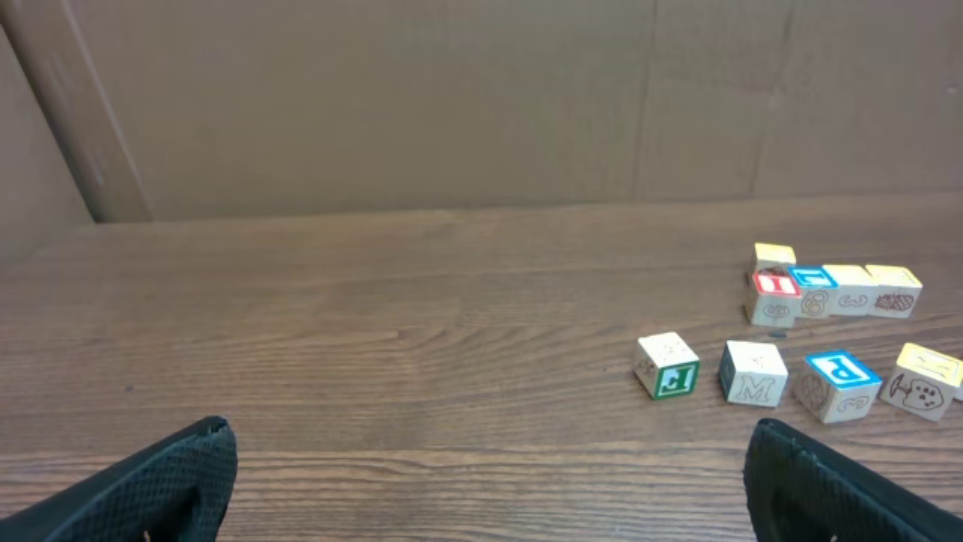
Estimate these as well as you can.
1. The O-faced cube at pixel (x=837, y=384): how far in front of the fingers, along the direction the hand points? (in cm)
The gripper's remaining advance to be level with the O-faced cube at pixel (x=837, y=384) is 15.7 centimetres.
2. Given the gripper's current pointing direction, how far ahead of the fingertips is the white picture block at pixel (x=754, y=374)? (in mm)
Looking down the gripper's axis, the fingertips are behind the white picture block at pixel (x=754, y=374) by 170 millimetres.
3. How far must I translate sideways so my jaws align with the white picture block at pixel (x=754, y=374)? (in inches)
The lateral shift required before the jaws line up with the white picture block at pixel (x=754, y=374) is 6.6 inches to the right.
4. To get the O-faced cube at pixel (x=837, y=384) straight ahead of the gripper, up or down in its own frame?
In the gripper's frame, pointing straight at the O-faced cube at pixel (x=837, y=384) requires the gripper to move down.
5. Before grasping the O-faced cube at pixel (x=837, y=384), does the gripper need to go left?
no
